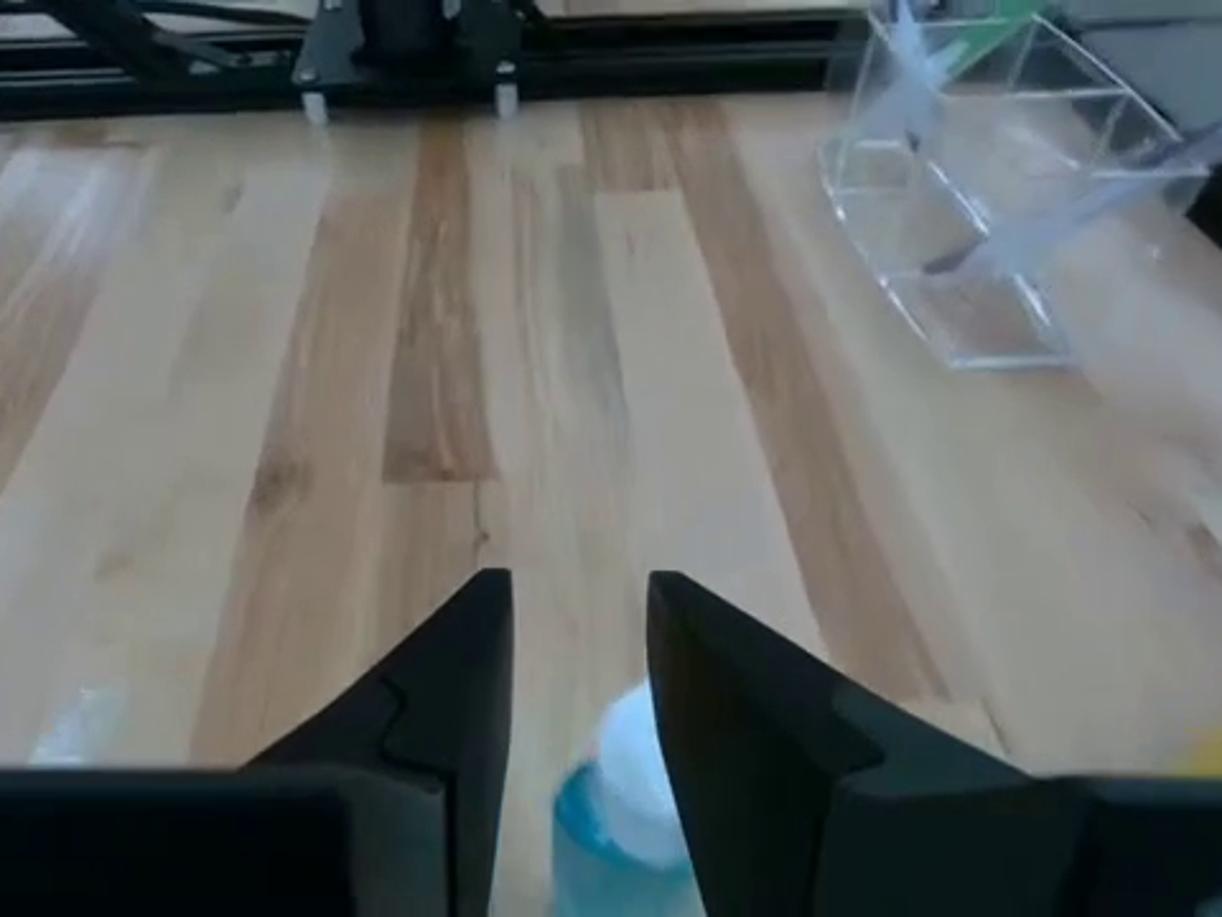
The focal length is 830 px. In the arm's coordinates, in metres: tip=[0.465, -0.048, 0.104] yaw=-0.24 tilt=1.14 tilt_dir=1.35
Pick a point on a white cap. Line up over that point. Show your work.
White cap: at (635, 801)
Spot straight below the gripper: (571, 770)
Error right in the image ≈ 0.008 m
Error up in the image ≈ -0.015 m
Image right, in the arm's axes = (cos(yaw), sin(yaw)) = (cos(-0.24), sin(-0.24)) = (0.971, -0.238)
Image up, in the arm's axes = (-sin(yaw), cos(yaw)) = (0.238, 0.971)
Move = error right × image right + error up × image up = 0.008 × (0.971, -0.238) + (-0.015) × (0.238, 0.971) = (0.004, -0.016) m
Goal = tip + move = (0.465, -0.048) + (0.004, -0.016) = (0.469, -0.064) m
Length of the move = √(0.004² + (-0.016)²) = 0.016 m
Lined up before the move (within 0.02 m)? 0.016 < 0.02, so yes
